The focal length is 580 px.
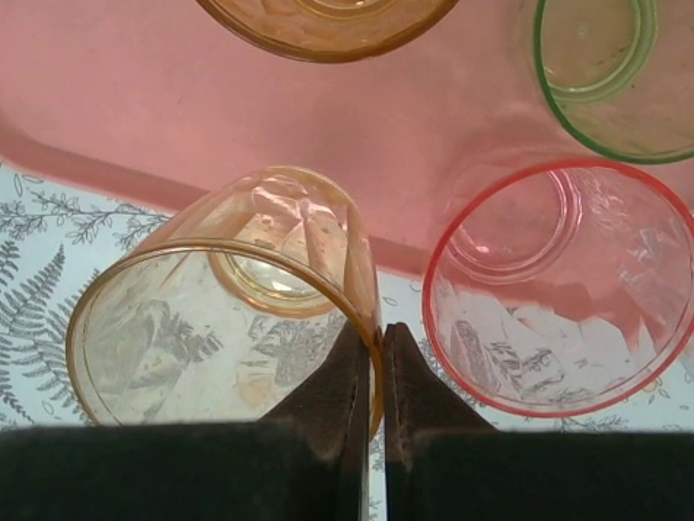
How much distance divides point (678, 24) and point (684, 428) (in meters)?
0.20

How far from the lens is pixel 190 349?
0.542 feet

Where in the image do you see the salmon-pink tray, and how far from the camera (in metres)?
(95,73), 0.236 metres

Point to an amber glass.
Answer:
[197, 334]

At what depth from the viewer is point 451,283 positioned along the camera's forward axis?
0.848 feet

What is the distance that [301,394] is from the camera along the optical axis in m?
0.10

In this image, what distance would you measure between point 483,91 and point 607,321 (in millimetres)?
126

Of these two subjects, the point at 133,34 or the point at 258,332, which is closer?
the point at 258,332

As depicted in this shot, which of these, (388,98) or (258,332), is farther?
(388,98)

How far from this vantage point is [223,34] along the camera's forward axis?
22.8 centimetres

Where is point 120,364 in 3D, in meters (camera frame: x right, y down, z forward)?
(-0.057, 0.026, 0.147)

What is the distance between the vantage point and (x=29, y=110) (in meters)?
0.24

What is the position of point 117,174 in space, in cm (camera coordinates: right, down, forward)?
(-9.7, -3.7, 25.0)

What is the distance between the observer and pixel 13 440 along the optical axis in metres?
0.04

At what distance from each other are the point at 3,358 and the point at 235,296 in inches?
6.97

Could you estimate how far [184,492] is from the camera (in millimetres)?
34

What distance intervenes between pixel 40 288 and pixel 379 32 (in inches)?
8.41

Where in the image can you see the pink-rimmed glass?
(563, 288)

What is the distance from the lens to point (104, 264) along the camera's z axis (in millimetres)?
271

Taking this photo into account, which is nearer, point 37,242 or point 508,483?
point 508,483
